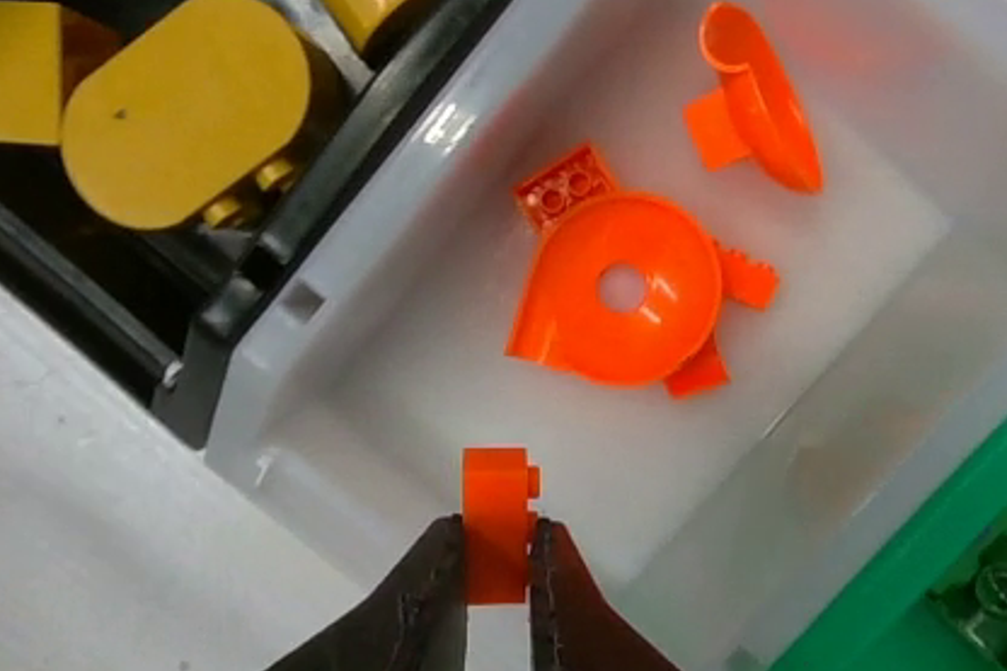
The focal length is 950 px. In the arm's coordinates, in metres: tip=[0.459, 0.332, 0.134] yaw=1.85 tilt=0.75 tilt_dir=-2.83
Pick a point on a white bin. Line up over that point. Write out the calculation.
White bin: at (993, 204)
Going straight down, the gripper lands at: (498, 542)
Error right in the picture ~ 0.109 m
Error up in the picture ~ 0.060 m
Picture right, in the arm's axes = (cos(yaw), sin(yaw)) = (cos(1.85), sin(1.85)) = (-0.276, 0.961)
Picture up, in the arm's axes = (-sin(yaw), cos(yaw)) = (-0.961, -0.276)
Move = error right * picture right + error up * picture up = 0.109 * (-0.276, 0.961) + 0.060 * (-0.961, -0.276) = (-0.088, 0.088) m
Target = tip + move = (0.459, 0.332) + (-0.088, 0.088) = (0.371, 0.420) m
Length of the move = sqrt((-0.088)**2 + 0.088**2) = 0.124 m
Lined up already (within 0.02 m)? 0.124 >= 0.02, so no
